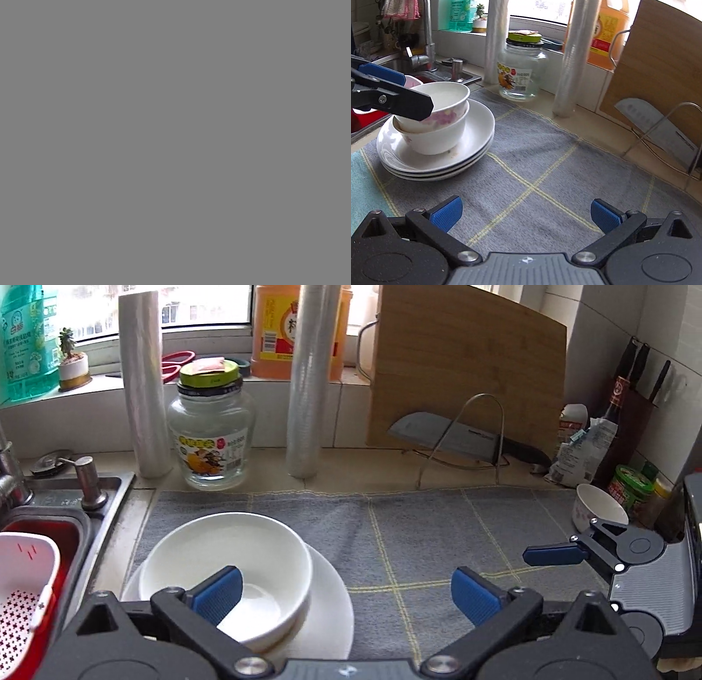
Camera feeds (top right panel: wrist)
depth at the spot at pixel <443, 9>: 607mm
the spot at pixel <580, 59> camera distance: 344mm
the grey woven mat at <534, 183> camera depth: 271mm
the spot at pixel <386, 263> depth from viewpoint: 42mm
dist the grey woven mat at <534, 183> to the spot at pixel <386, 263>: 236mm
direct distance the spot at pixel <579, 133>–the spot at pixel <465, 136>: 213mm
